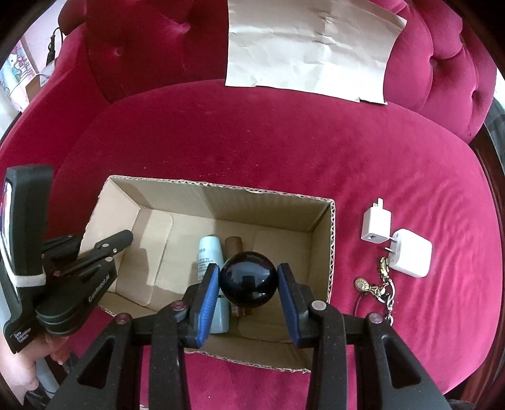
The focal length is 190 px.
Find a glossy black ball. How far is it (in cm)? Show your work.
Pixel: (248, 276)
Opposite edges: (234, 255), (263, 304)
Size in pixels = sqrt((263 - 234)^2 + (304 - 255)^2) = 57 px
Actual size: about 3.4 cm
Depth = focal length * actual size / size in pixels = 190 * 3.4 / 57 = 11.3 cm
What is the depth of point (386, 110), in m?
0.253
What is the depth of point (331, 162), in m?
0.217
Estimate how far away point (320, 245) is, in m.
0.144
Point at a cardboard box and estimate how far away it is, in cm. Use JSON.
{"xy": [167, 215], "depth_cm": 20.4}
